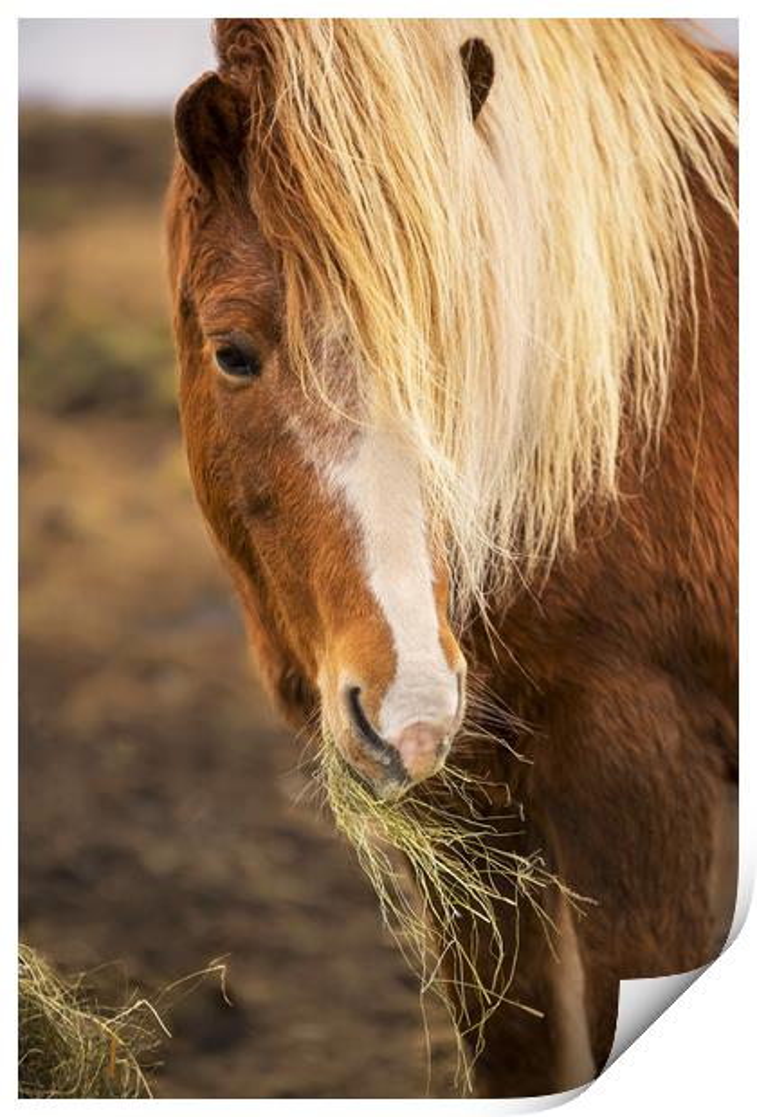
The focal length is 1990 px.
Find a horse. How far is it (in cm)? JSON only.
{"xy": [483, 465], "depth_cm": 148.0}
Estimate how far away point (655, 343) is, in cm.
153.5
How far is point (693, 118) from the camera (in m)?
1.570
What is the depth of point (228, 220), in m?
1.465
